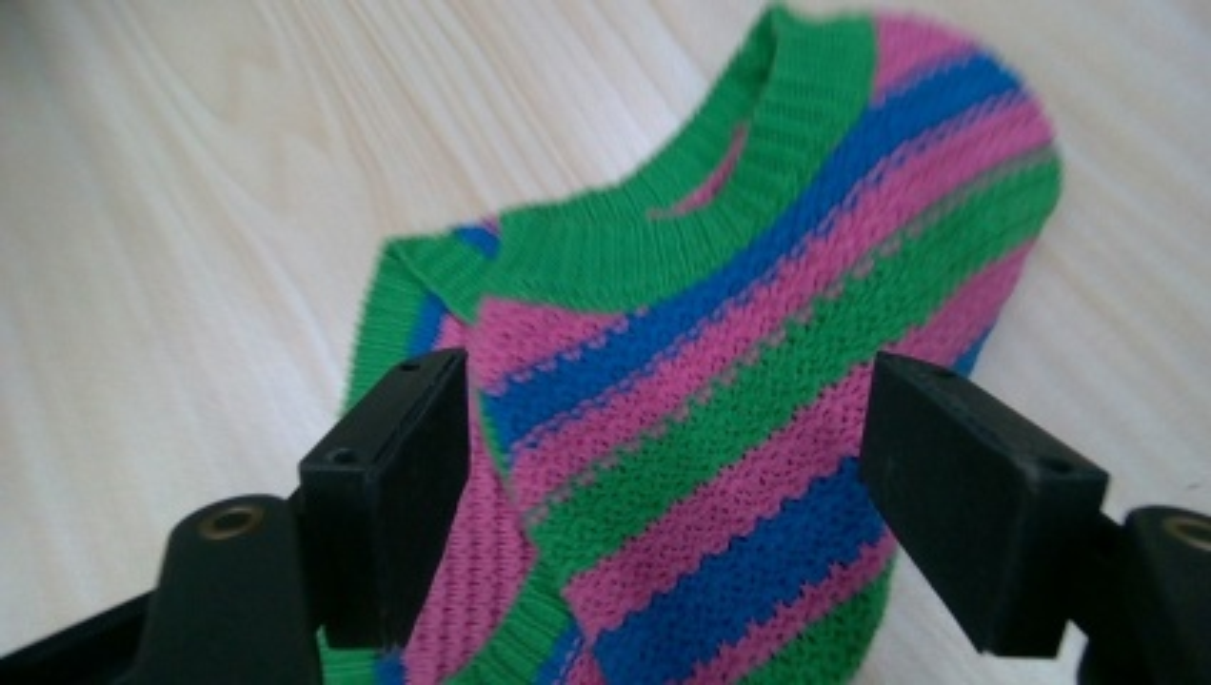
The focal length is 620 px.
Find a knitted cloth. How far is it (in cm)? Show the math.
Location: (675, 306)
Endpoints: (359, 342), (978, 349)
Size in pixels = sqrt((978 - 359)^2 + (349 - 342)^2) = 619 px
Actual size ≈ 15.6 cm
Distance from the camera = focal length * actual size / size in pixels = 620 * 15.6 / 619 = 15.6 cm
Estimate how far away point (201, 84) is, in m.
0.213
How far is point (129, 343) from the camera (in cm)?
18.9
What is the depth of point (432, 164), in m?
0.193
